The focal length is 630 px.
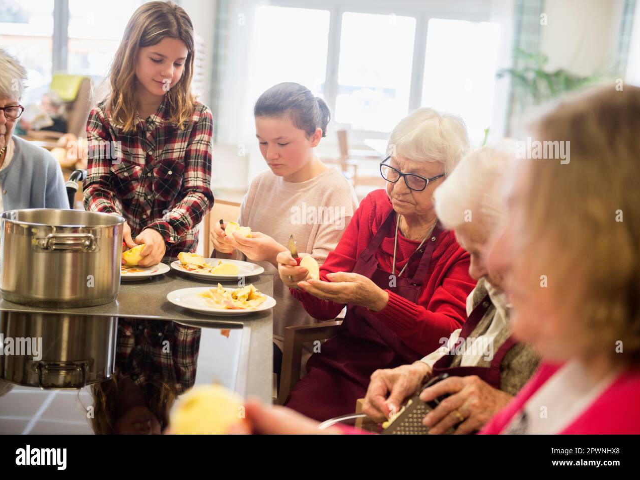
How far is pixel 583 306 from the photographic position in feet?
1.89

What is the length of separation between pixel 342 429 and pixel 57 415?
39cm

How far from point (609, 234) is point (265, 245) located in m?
1.50

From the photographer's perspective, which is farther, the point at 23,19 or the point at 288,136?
the point at 23,19

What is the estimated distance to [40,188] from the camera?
219 centimetres

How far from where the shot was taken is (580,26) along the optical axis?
811cm

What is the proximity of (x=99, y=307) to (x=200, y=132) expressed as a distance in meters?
0.88

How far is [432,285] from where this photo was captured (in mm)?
1788

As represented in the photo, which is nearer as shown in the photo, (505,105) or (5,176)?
(5,176)

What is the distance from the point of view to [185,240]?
7.25 feet

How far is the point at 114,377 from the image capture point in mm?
1005

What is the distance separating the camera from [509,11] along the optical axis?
7864 millimetres

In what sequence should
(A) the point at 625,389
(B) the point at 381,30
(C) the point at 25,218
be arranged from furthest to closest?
1. (B) the point at 381,30
2. (C) the point at 25,218
3. (A) the point at 625,389

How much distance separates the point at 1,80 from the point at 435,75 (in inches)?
270

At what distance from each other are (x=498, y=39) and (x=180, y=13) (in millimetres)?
6693

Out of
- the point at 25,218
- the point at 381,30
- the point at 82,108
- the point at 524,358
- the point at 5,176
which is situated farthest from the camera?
the point at 381,30

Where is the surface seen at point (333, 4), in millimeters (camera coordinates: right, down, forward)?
(169, -2940, 7841)

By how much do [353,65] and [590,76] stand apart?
9.44 ft

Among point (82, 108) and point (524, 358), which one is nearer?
point (524, 358)

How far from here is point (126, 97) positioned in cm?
204

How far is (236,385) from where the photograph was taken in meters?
0.99

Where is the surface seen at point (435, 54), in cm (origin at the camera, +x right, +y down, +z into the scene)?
(149, -238, 808)

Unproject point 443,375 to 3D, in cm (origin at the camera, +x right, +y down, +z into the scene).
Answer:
(24, 26, 122)
